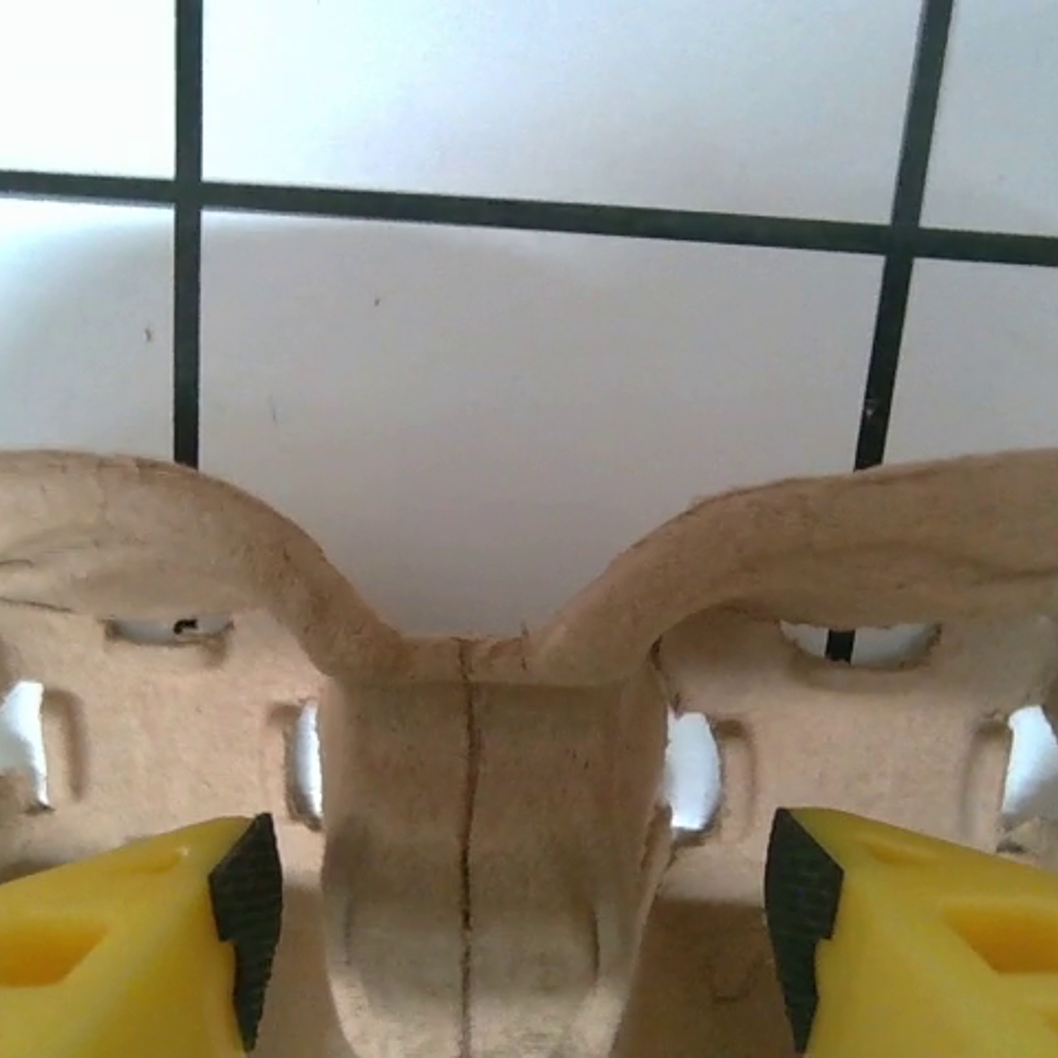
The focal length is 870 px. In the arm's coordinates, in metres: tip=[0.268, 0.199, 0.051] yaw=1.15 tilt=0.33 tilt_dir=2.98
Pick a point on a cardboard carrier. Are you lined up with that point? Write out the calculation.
Cardboard carrier: pixel (499, 893)
Going straight down, the gripper lands at: (521, 855)
Gap right in the picture ≈ -0.003 m
Gap up in the picture ≈ -0.006 m
Picture right, in the arm's axes = (cos(yaw), sin(yaw)) = (cos(1.15), sin(1.15)) = (0.408, 0.913)
Picture up, in the arm's axes = (-sin(yaw), cos(yaw)) = (-0.913, 0.408)
Move = gap right × picture right + gap up × picture up = -0.003 × (0.408, 0.913) + (-0.006) × (-0.913, 0.408) = (0.004, -0.005) m
New position = tip + move = (0.268, 0.199) + (0.004, -0.005) = (0.272, 0.194) m
Length of the move = √(0.004² + (-0.005)²) = 0.006 m
Lined up (within 0.02 m)? 0.006 < 0.02, so yes
